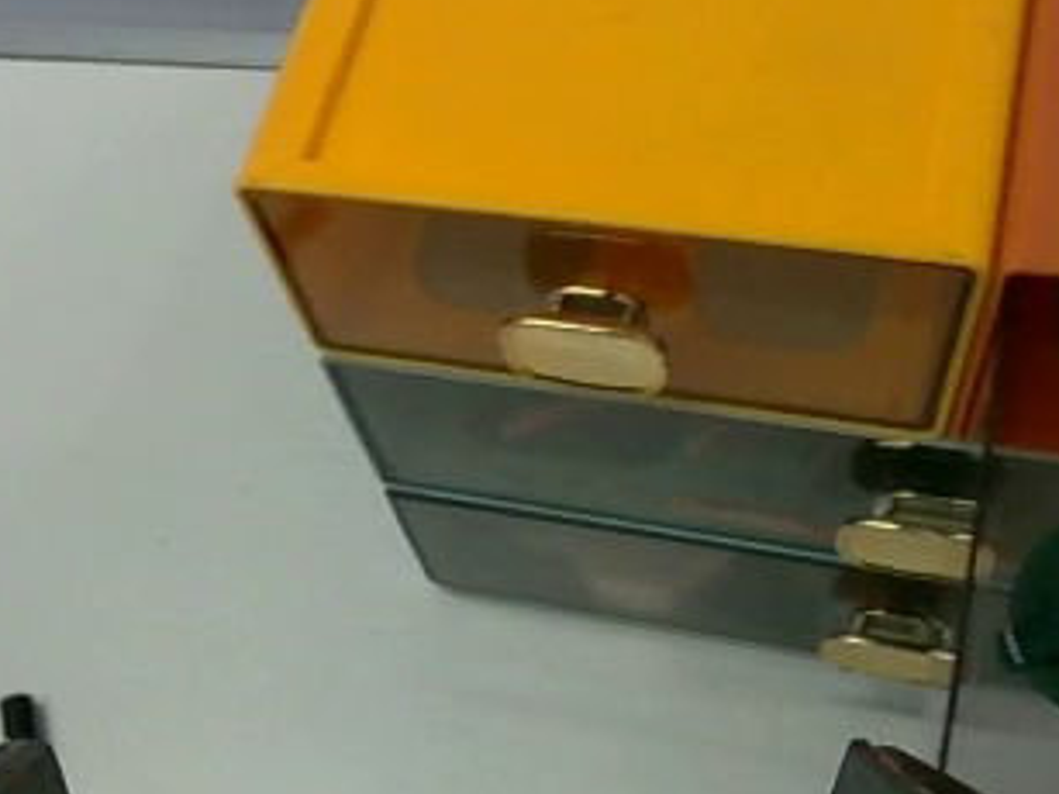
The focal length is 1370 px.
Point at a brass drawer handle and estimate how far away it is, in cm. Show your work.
Pixel: (584, 340)
Endpoints: (501, 326), (659, 344)
Span in the image = sqrt((659 - 501)**2 + (344 - 326)**2) = 159 px
True span ~ 3.6 cm
Depth = focal length * true span / span in the image = 1370 * 3.6 / 159 = 31.0 cm
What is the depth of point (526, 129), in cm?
29.6
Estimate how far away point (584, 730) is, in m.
0.48
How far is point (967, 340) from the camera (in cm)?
28.7
